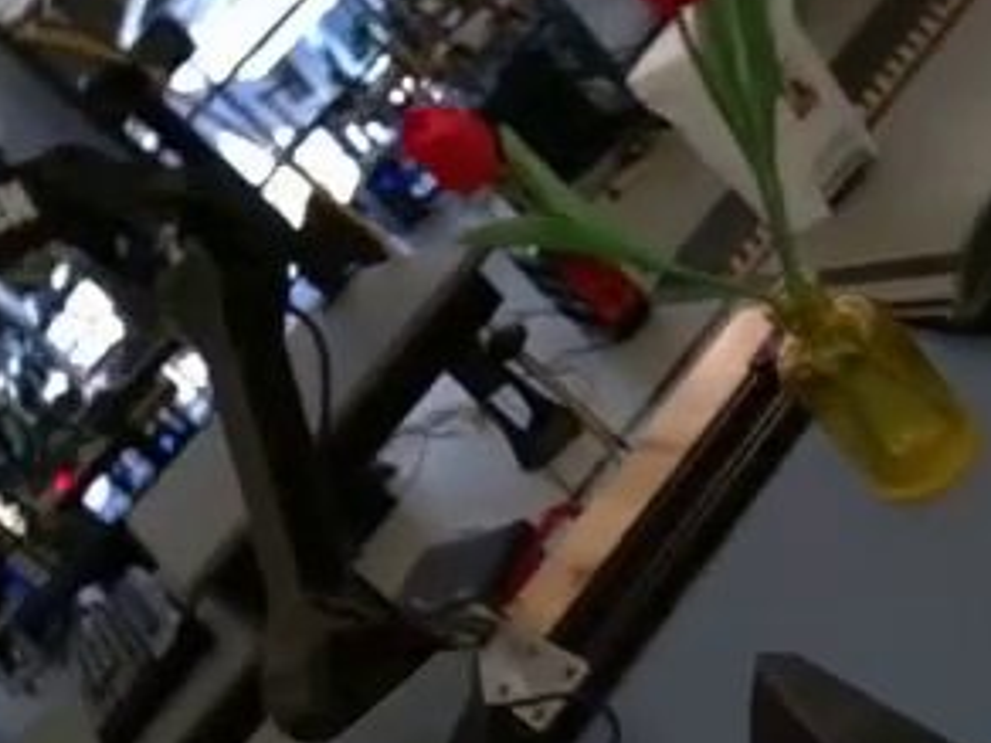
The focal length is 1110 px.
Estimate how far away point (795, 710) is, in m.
0.09
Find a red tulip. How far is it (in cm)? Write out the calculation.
Location: (449, 140)
Edge pixels: (405, 150), (497, 150)
Span in the image = 497 − 405 = 92 px
True span ≈ 4.1 cm
Depth = focal length × true span ÷ span in the image = 1110 × 4.1 ÷ 92 = 49.5 cm
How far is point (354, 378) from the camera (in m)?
1.03
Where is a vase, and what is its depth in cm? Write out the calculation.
Location: (856, 371)
Edge pixels: (798, 303), (953, 483)
Span in the image = √((953 − 798)² + (483 − 303)²) = 238 px
True span ≈ 12.3 cm
Depth = focal length × true span ÷ span in the image = 1110 × 12.3 ÷ 238 = 57.4 cm
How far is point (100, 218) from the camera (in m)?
0.58
